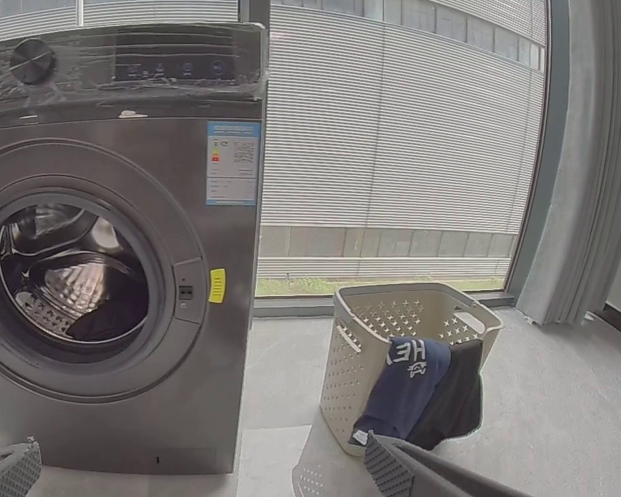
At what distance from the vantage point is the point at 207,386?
0.542 metres

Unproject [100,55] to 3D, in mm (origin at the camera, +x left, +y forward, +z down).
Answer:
(235, 336, -244)

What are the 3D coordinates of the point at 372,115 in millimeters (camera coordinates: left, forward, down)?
(-248, 1309, -495)

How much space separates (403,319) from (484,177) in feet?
3.158

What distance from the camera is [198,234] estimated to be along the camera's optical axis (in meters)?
0.453

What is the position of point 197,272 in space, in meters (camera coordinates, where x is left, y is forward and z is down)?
(0.159, 0.473, 0.034)

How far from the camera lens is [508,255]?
1811 millimetres

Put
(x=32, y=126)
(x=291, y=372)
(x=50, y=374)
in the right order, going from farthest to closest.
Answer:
(x=291, y=372), (x=50, y=374), (x=32, y=126)

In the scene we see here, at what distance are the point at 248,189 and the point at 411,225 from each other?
1.192 metres

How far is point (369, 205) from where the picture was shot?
1.427 m

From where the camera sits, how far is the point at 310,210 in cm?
135.2

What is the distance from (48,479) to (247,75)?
0.852 meters

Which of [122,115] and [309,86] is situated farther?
[309,86]

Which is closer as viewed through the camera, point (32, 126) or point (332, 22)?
point (32, 126)

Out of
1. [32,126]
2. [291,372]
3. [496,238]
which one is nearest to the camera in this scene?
[32,126]

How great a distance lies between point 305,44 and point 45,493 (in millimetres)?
1495

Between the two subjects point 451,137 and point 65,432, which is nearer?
point 65,432

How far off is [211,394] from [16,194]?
0.451 m

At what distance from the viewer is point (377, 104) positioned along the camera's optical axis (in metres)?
1.302

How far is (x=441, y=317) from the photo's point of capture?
976 millimetres

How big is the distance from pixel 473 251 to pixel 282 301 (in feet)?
3.237

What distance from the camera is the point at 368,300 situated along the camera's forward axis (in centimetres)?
90.2

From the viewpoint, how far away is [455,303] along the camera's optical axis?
944 mm
